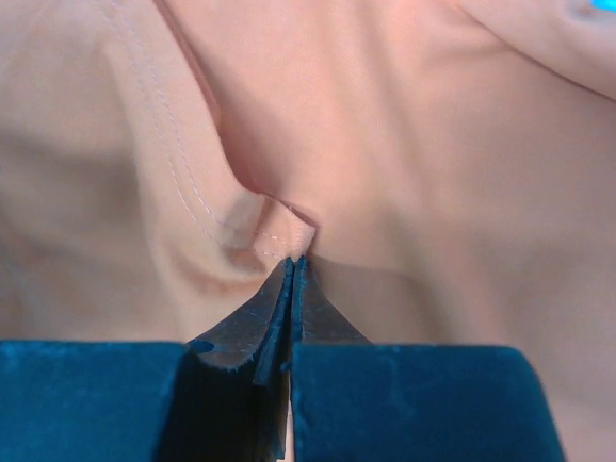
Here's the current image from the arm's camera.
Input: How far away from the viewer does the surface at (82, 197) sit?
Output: 6.5 in
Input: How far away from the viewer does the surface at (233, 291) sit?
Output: 6.1 in
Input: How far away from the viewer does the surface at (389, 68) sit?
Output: 4.8 in
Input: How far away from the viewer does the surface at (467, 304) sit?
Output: 5.3 in
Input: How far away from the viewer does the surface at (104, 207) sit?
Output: 6.4 in
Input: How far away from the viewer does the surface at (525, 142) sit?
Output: 4.7 in
